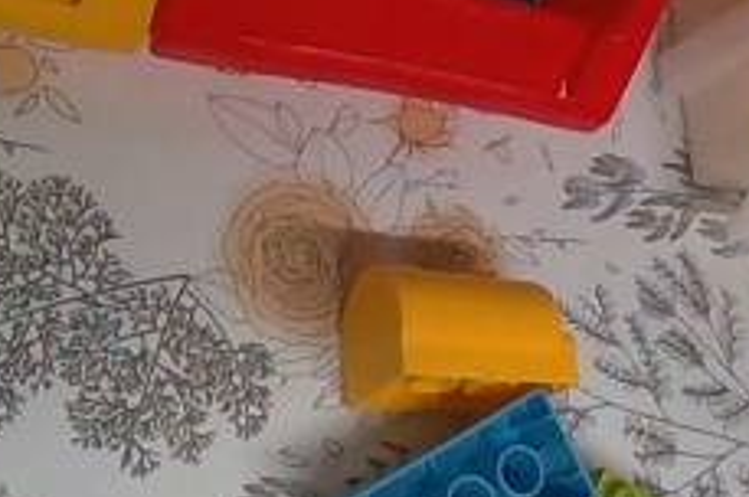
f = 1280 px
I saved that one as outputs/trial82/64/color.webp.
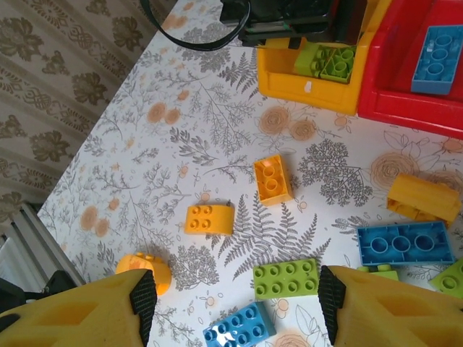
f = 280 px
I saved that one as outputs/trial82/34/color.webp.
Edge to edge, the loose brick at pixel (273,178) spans 3 centimeters.
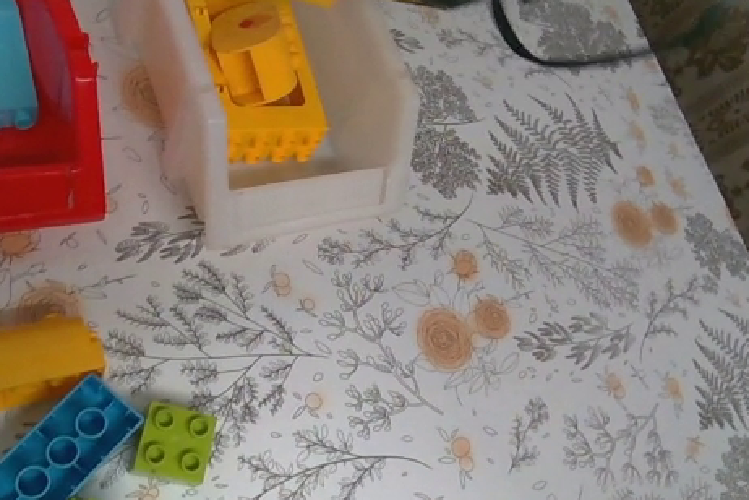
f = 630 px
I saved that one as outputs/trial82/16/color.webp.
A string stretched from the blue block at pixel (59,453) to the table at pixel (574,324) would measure 33 centimeters.
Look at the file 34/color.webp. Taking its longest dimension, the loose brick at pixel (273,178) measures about 5 centimeters.
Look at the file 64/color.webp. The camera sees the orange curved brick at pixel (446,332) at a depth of 29 centimeters.
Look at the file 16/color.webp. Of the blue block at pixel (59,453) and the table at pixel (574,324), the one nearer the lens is the blue block.
